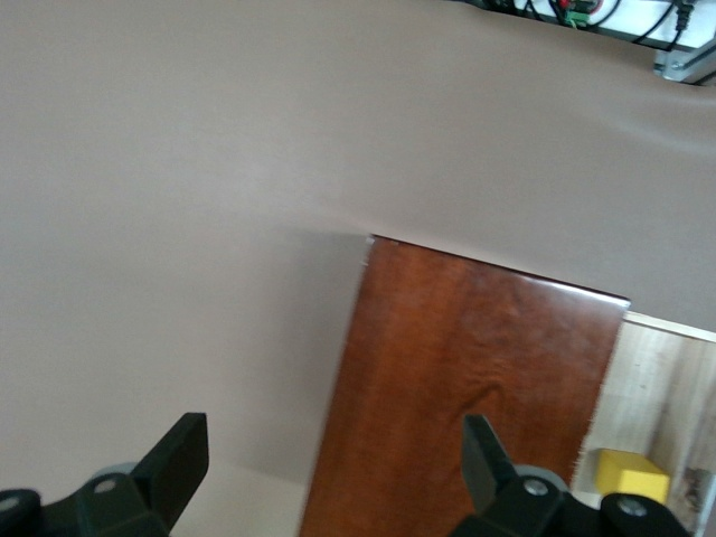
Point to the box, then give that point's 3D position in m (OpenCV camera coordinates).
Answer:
[470, 380], at (0.108, 0.107, 0.431)

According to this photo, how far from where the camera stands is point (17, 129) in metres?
0.687

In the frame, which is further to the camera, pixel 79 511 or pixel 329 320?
pixel 329 320

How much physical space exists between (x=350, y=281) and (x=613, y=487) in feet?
1.351

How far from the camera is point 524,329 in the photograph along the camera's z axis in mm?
423

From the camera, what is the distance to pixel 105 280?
0.688 m

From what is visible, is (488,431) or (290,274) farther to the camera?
(290,274)

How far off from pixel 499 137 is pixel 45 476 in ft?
2.969

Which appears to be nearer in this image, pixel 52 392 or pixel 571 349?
pixel 571 349

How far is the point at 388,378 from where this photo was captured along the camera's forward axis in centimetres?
43.9

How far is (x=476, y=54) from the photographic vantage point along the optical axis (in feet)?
2.013

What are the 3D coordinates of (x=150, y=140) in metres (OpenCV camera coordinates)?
(-0.327, -0.206, 0.667)

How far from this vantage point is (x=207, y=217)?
0.666 meters

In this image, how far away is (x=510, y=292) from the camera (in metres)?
0.422

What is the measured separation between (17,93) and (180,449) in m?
0.816

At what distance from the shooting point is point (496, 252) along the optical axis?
0.627 metres

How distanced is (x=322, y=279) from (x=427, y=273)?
0.257 meters

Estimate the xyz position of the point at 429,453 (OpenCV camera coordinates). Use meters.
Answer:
(0.069, 0.183, 0.439)
